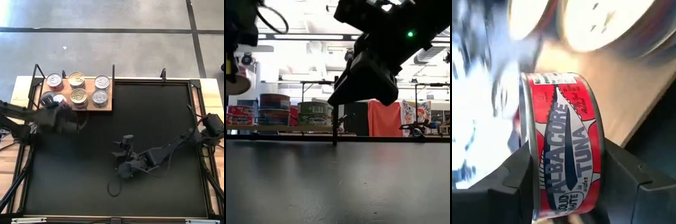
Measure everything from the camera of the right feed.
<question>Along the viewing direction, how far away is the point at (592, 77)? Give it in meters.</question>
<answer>0.256 meters</answer>
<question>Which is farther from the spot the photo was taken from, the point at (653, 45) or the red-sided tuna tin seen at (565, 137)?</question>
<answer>The point at (653, 45)</answer>
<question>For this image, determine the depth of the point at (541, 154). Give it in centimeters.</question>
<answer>8.3 centimeters</answer>
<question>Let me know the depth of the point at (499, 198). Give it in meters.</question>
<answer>0.042 meters</answer>
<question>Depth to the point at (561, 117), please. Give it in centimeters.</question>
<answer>9.0 centimeters</answer>
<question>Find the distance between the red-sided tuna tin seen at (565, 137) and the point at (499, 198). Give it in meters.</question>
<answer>0.048 meters</answer>
